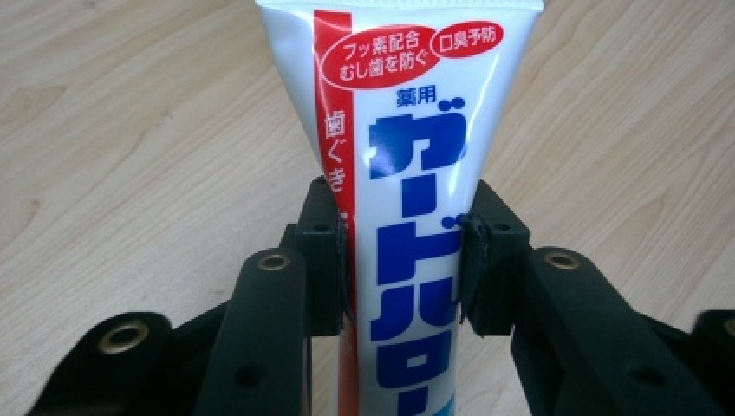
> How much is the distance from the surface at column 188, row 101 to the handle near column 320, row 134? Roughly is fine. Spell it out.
Not visible.
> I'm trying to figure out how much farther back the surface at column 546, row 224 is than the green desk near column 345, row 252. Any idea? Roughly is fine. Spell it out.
Not visible.
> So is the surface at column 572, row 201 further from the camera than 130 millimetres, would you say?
Yep.
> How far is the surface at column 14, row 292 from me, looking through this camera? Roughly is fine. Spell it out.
One hundred eighty-two millimetres.
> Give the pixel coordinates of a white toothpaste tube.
column 408, row 156
